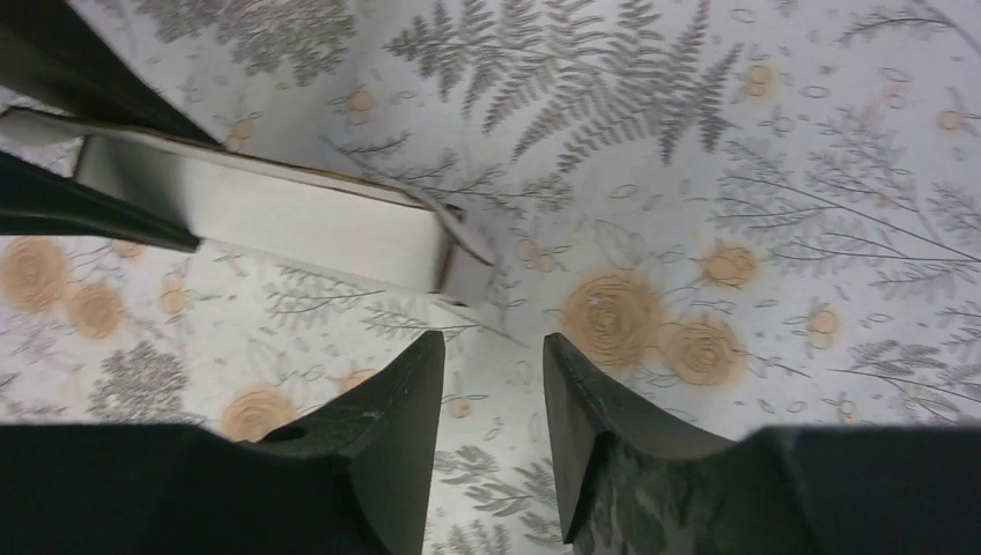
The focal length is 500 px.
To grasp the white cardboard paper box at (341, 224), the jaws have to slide left.
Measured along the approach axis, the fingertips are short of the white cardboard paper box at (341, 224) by 2.7 cm.
